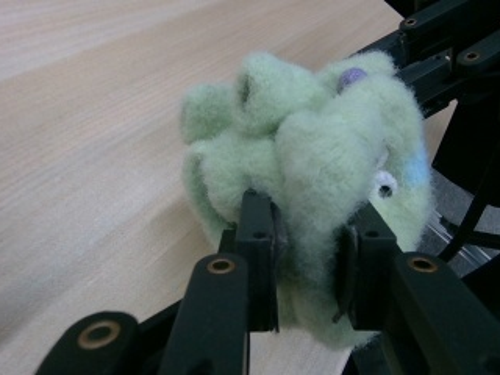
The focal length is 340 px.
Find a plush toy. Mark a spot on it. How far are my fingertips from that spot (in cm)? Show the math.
Where the fingertips would meet: pixel (302, 210), depth ~ 11.4 cm
Plush toy: pixel (308, 136), depth ~ 8.2 cm
Forward = object depth - fingertip depth = 8.2 - 11.4 = -3.2 cm
Right of the fingertips ~ -0.1 cm
Down from the fingertips ~ -2.0 cm
Total distance = sqrt(forward**2 + right**2 + down**2) = sqrt((-3.2)**2 + (-0.1)**2 + (-2.0)**2) = 3.8 cm
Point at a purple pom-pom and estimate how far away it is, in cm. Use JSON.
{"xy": [352, 74], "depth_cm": 10.1}
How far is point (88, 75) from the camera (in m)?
0.16
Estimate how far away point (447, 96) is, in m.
0.14
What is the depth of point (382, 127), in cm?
8.8
